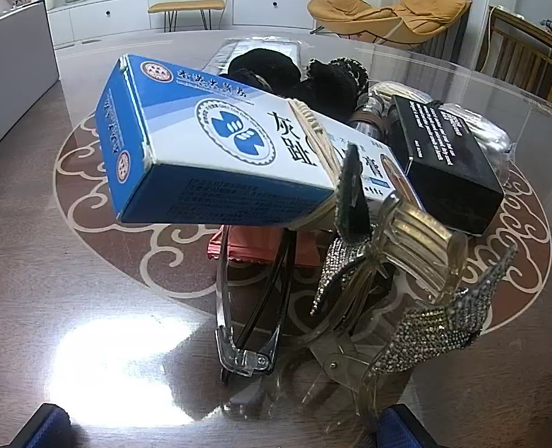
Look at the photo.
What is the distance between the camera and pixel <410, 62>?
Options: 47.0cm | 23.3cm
47.0cm
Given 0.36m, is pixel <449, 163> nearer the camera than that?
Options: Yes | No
Yes
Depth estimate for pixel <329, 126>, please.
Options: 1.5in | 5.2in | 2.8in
5.2in
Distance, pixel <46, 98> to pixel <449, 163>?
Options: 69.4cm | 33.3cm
33.3cm
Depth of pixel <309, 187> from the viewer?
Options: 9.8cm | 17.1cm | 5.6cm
9.8cm
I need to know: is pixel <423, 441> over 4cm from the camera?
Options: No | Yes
Yes
